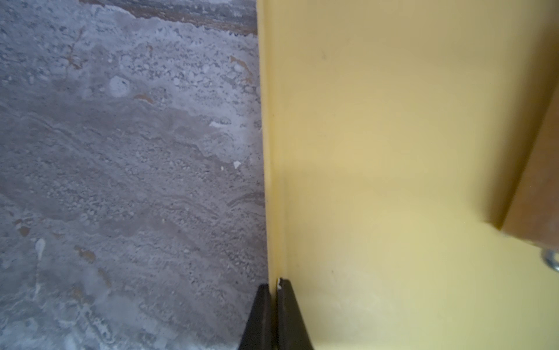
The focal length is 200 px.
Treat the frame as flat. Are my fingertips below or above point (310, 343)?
Above.

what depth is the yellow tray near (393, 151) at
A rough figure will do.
0.09 m.

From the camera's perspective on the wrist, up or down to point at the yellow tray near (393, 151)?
Up.

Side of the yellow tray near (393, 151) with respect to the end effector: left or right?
Right.

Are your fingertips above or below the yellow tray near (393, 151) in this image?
Below.

